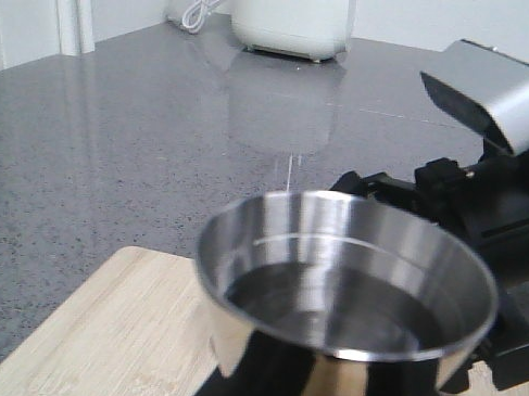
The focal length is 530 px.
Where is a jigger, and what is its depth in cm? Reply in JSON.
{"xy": [331, 286], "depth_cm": 10.6}
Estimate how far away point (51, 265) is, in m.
0.33
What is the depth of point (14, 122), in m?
0.52
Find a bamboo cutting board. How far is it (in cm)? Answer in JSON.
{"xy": [116, 360], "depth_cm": 24.7}
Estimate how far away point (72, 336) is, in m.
0.26
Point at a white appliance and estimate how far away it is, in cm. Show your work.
Pixel: (312, 29)
Endpoints: (234, 30), (351, 30)
Size in the image = 351 - 234 = 117 px
Real size ≈ 20.0 cm
Depth = focal length * real size / size in the image = 530 * 20.0 / 117 = 90.6 cm
